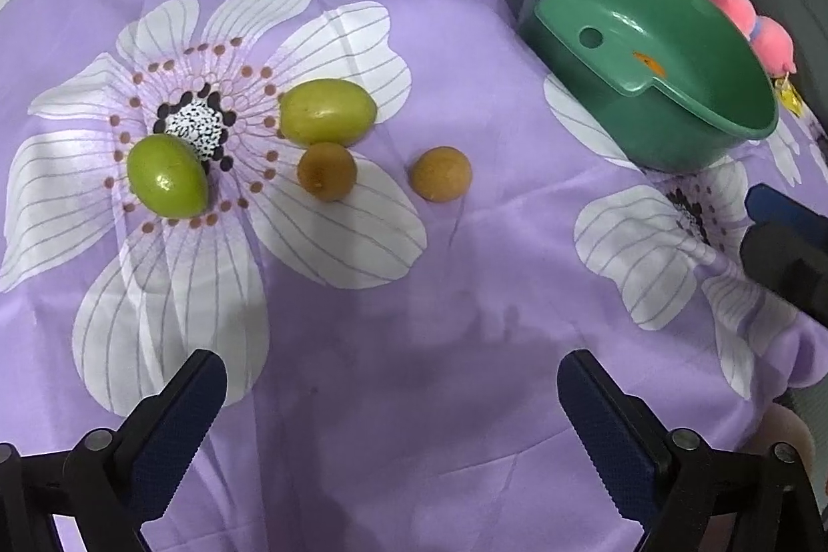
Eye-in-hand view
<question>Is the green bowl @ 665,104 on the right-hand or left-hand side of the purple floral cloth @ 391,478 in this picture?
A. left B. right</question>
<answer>B</answer>
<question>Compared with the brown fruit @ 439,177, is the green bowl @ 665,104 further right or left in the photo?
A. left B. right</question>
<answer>B</answer>
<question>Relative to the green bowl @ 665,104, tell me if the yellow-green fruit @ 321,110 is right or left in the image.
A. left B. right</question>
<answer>A</answer>
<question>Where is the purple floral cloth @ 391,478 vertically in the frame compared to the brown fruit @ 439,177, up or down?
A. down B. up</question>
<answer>A</answer>
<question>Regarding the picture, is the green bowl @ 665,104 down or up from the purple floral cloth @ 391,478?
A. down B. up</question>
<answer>B</answer>
